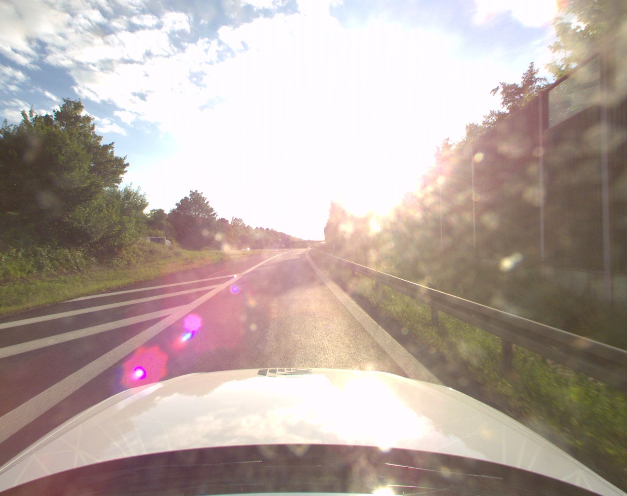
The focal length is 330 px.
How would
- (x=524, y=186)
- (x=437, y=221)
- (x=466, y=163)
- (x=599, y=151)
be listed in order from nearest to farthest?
(x=599, y=151)
(x=524, y=186)
(x=466, y=163)
(x=437, y=221)

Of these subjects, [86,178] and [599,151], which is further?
[86,178]

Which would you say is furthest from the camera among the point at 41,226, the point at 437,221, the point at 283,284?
the point at 437,221

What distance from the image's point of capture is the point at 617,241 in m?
6.39

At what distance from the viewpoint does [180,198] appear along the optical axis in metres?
40.4

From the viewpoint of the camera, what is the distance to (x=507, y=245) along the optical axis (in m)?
10.3

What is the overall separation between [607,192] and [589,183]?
19.9 inches

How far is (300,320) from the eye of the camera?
21.4 ft

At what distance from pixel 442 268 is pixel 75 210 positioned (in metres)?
15.7

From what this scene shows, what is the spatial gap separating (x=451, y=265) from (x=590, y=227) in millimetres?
5448

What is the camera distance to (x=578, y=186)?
24.0ft

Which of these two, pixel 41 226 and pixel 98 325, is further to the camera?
pixel 41 226

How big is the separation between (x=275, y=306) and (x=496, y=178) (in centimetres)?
796

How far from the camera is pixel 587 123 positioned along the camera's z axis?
703cm

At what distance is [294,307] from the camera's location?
25.7 ft

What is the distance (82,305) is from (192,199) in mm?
34284

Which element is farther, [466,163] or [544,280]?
[466,163]

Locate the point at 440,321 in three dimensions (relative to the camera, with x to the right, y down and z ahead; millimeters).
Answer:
(2144, 1253, 6051)

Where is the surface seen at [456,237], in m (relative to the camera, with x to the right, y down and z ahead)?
(5.81, -0.44, 14.51)

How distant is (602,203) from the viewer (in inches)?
266

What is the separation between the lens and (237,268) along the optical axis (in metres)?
19.2

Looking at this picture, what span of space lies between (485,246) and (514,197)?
2.36 metres

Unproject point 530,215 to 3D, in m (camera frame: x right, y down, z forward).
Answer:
(5.44, -0.83, 9.15)
